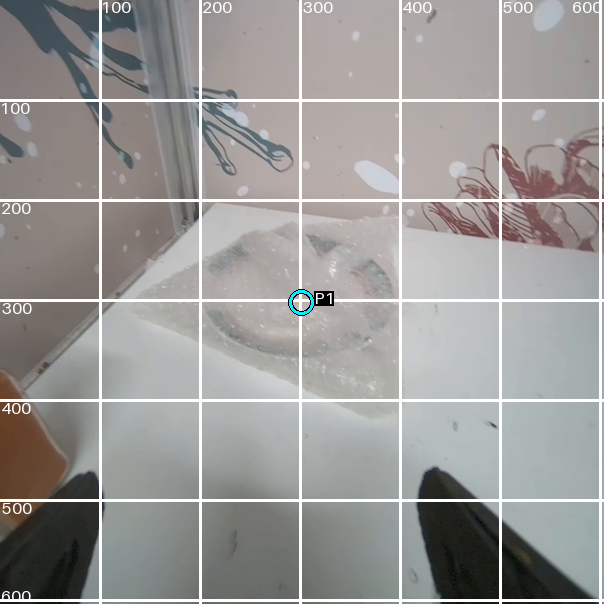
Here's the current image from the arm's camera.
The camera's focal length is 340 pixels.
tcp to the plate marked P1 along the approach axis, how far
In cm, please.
roughly 22.7 centimeters

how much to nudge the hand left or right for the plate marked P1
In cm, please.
4.1 centimeters right

